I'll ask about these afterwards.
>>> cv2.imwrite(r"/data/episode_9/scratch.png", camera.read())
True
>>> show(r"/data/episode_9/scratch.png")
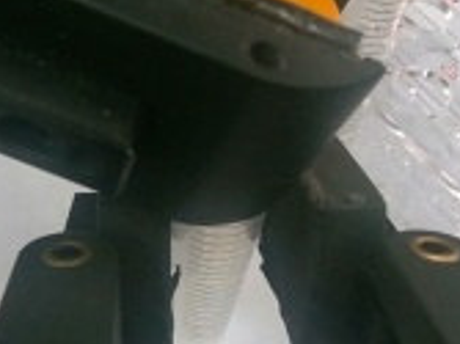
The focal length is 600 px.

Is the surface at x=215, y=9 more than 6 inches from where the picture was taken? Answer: no
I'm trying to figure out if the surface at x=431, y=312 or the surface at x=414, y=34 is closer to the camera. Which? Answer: the surface at x=431, y=312
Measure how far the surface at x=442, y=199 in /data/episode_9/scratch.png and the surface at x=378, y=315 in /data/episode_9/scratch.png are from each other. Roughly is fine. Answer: 4 inches
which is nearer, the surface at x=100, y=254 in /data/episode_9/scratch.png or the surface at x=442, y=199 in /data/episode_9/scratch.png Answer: the surface at x=100, y=254 in /data/episode_9/scratch.png
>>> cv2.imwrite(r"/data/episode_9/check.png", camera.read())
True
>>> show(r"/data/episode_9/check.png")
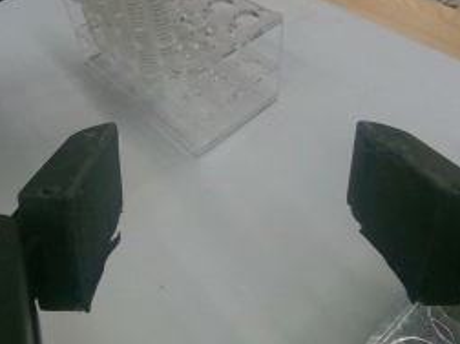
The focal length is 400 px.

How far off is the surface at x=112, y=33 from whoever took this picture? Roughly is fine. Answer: 10 inches
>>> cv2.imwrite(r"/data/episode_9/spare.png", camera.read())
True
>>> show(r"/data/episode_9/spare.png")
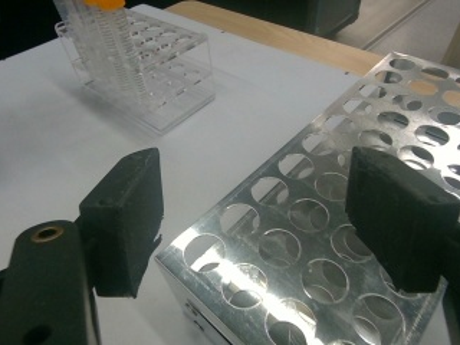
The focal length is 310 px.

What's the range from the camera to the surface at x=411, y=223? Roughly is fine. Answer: 3 inches
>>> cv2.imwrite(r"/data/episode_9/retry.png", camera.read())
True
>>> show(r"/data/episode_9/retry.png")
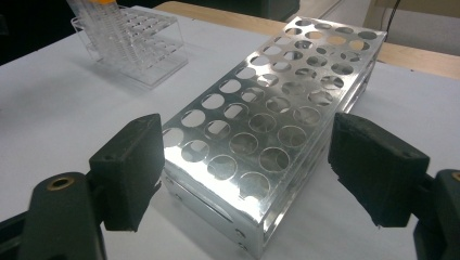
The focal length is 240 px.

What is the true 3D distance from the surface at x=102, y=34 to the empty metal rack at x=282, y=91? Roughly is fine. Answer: 11 inches
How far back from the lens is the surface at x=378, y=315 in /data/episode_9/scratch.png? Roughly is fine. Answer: 3 inches
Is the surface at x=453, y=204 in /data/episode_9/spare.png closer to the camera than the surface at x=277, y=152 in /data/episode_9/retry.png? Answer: yes
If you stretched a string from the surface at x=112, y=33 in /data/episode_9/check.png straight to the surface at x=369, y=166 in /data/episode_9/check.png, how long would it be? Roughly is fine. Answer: 9 inches
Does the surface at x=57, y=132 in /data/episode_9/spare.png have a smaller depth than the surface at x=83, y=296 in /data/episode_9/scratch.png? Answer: no
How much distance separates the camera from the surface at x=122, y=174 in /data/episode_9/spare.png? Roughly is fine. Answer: 3 inches
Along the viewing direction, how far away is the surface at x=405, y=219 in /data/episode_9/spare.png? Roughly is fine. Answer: 3 inches
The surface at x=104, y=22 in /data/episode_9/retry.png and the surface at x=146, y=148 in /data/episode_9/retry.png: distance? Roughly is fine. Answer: 12 inches
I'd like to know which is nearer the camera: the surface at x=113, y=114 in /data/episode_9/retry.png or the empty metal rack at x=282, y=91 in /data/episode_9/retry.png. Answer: the empty metal rack at x=282, y=91 in /data/episode_9/retry.png
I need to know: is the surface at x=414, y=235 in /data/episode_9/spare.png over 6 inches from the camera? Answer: no
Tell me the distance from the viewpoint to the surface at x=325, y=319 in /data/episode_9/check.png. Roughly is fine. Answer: 8 inches
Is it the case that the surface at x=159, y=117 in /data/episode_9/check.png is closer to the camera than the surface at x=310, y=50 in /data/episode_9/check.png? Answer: yes
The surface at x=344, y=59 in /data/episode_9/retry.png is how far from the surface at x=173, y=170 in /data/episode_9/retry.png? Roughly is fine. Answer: 7 inches
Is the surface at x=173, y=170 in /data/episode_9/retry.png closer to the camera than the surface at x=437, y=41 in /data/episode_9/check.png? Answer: yes
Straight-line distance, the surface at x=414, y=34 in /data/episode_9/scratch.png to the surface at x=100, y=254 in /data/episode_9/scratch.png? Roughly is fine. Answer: 6 inches
